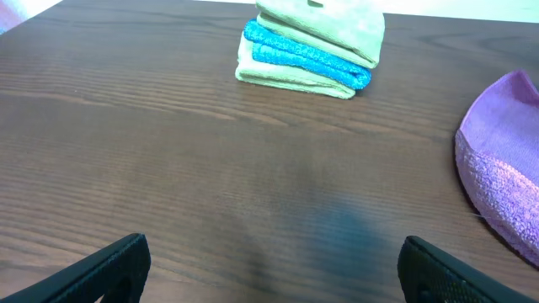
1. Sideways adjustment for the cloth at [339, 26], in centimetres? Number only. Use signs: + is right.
+7.6
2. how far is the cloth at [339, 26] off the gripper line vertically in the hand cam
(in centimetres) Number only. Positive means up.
+6.5
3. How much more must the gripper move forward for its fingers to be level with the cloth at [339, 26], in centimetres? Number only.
26.3
